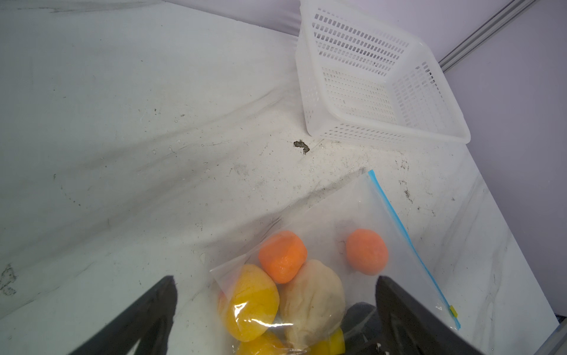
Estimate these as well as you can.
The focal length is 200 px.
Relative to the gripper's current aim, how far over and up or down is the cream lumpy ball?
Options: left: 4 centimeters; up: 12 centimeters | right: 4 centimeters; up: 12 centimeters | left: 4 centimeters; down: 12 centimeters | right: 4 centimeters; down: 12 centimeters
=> right: 4 centimeters; down: 12 centimeters
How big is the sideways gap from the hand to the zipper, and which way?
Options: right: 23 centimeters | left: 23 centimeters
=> right: 23 centimeters
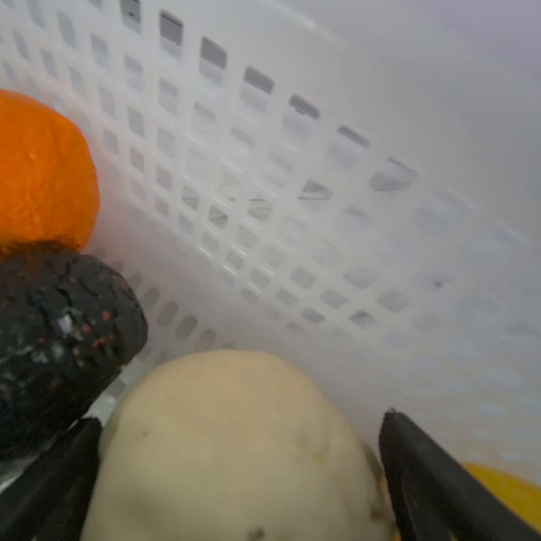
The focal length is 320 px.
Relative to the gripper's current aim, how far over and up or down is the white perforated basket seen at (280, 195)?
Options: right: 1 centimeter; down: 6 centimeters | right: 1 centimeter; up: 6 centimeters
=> right: 1 centimeter; up: 6 centimeters
